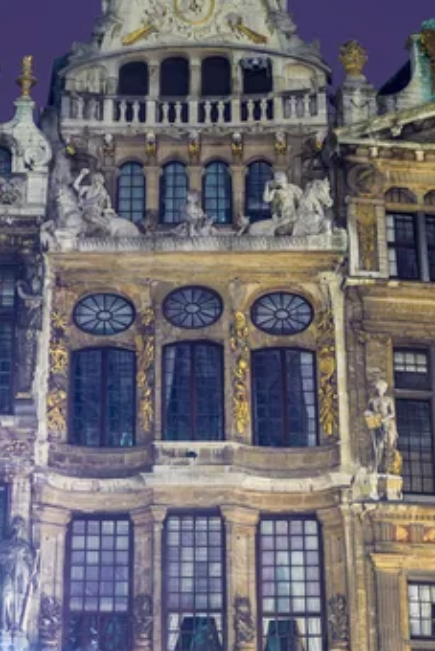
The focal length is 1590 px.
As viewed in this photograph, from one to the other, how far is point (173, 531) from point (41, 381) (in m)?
3.95

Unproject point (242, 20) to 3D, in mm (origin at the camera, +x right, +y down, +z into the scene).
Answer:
(558, -6806, 35101)

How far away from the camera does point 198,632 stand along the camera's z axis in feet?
99.4

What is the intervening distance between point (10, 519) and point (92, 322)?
451 centimetres

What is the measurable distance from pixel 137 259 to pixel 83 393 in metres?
2.96

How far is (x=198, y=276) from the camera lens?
32.6m

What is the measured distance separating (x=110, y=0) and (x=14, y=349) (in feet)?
28.0

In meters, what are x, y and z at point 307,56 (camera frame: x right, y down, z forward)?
(1.98, -5.91, 34.67)

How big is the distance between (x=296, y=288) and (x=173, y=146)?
4227 millimetres

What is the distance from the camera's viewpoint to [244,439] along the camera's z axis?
31335 mm

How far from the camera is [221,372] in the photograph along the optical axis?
32.1m

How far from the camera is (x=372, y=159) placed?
111 feet

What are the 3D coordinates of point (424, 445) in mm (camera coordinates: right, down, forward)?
(4156, 2400, 32150)

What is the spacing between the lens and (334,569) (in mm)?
30679

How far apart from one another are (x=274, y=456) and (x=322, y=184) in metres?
5.83

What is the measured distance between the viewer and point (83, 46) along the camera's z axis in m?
34.7

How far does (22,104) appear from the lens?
34.1 meters

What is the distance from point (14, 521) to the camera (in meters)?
30.3
